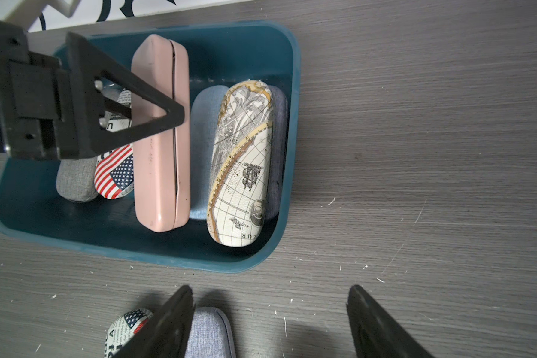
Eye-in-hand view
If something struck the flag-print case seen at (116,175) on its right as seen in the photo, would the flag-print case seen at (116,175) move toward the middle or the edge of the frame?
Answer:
the edge
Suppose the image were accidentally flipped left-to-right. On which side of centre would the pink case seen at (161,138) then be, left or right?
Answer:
right
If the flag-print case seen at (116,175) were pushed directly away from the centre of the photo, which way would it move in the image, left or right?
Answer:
left
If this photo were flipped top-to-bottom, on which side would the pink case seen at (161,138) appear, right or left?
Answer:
left
